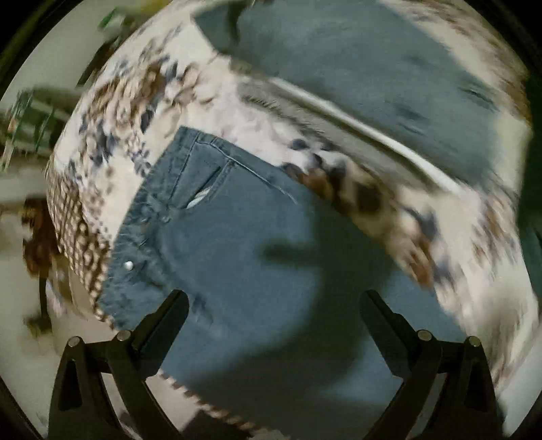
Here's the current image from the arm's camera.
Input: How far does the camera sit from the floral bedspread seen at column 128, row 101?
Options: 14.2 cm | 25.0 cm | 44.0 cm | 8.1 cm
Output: 25.0 cm
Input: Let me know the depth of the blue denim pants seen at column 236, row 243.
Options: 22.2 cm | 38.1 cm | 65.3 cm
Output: 22.2 cm
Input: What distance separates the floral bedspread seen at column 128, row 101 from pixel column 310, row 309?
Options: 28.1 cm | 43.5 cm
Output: 43.5 cm
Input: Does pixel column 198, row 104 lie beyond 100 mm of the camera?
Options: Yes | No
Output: Yes
